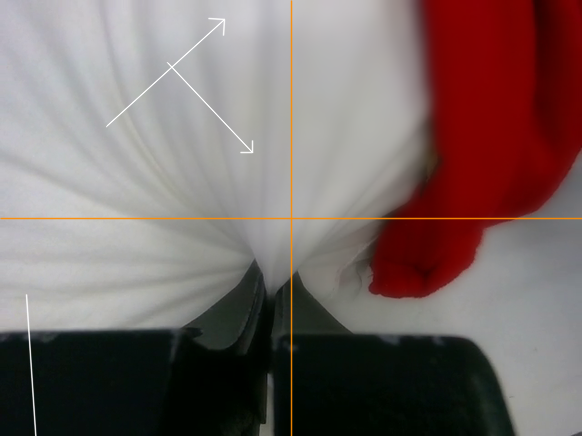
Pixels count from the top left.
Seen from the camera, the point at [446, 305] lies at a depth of 37.9 centimeters.
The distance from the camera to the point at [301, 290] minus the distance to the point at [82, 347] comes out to 7.0 centimeters.
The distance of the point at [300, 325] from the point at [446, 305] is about 34.9 centimeters.
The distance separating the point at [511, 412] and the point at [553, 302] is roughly 13.0 centimeters.
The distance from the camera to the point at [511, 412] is 37.2 centimeters.
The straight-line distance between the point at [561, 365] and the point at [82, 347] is 50.0 centimeters.
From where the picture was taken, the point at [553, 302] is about 39.8 centimeters away.
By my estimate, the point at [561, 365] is 38.9 centimeters from the camera.
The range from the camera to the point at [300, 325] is 7.9 centimeters.
